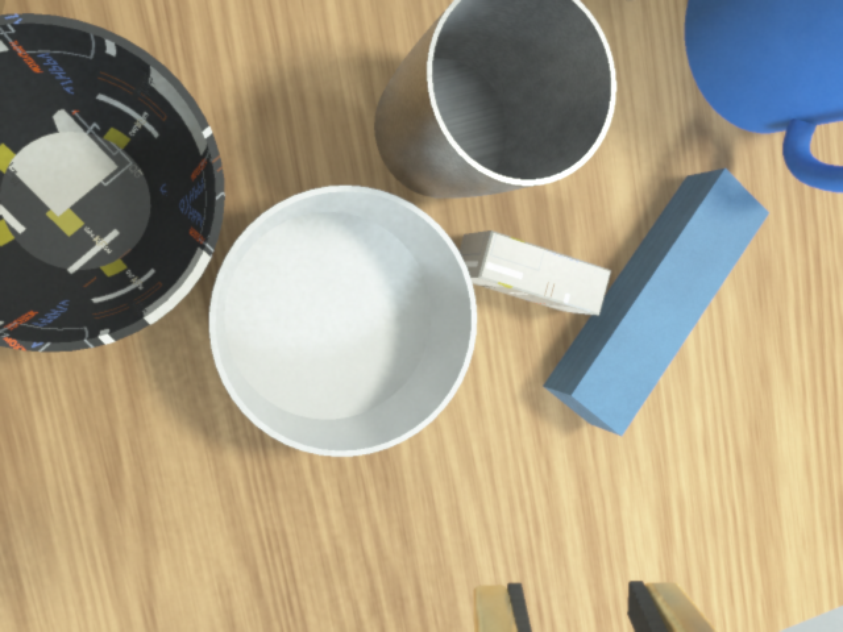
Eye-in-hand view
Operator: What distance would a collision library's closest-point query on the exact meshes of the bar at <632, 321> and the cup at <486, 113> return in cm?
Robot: 6.9
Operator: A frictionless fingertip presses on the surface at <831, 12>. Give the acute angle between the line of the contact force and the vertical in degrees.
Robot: 88
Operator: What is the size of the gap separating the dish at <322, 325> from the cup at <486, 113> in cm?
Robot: 1.0
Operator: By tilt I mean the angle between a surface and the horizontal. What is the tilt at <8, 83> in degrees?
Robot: 61
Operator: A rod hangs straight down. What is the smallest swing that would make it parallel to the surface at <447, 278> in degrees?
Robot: 7
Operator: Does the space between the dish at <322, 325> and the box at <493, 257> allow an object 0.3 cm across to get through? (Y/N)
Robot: Y
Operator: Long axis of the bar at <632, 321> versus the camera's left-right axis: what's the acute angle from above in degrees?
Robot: 52
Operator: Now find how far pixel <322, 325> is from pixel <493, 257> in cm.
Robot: 6.7
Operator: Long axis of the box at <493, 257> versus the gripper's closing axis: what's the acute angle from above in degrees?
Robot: 18
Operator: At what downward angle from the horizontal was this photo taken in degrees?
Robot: 72
